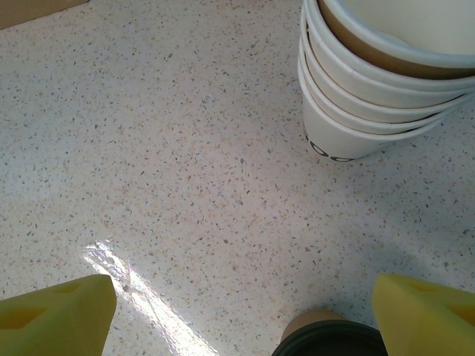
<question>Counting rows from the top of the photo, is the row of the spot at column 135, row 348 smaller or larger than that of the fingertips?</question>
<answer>larger</answer>
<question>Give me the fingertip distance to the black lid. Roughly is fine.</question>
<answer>3 inches</answer>
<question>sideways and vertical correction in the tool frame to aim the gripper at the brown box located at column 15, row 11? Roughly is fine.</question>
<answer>left: 10 inches, up: 4 inches</answer>
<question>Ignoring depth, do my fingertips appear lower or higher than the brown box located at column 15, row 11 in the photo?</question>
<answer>lower</answer>
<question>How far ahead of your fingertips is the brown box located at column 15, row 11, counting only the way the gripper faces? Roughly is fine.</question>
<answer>11 inches</answer>
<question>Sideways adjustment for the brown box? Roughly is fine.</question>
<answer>left: 10 inches</answer>
